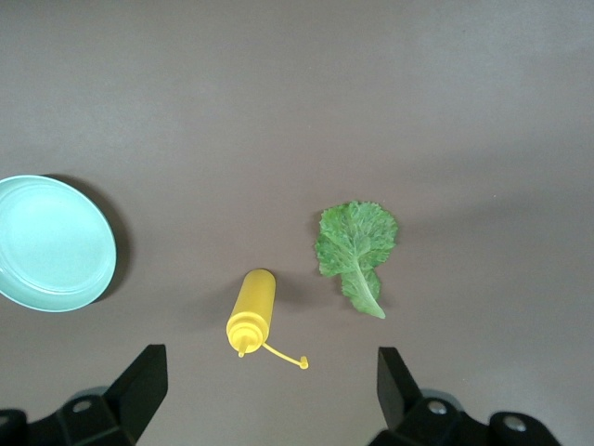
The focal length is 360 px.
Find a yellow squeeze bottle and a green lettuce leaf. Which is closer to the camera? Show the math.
Yellow squeeze bottle: pixel (248, 325), depth ≈ 38.6 cm
Green lettuce leaf: pixel (355, 242), depth ≈ 49.6 cm
Depths: 38.6 < 49.6
Closer: yellow squeeze bottle
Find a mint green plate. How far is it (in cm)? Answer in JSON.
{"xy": [57, 237], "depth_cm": 50.6}
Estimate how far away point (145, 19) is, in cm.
43.9
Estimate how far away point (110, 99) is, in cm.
46.3
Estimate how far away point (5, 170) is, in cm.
48.7
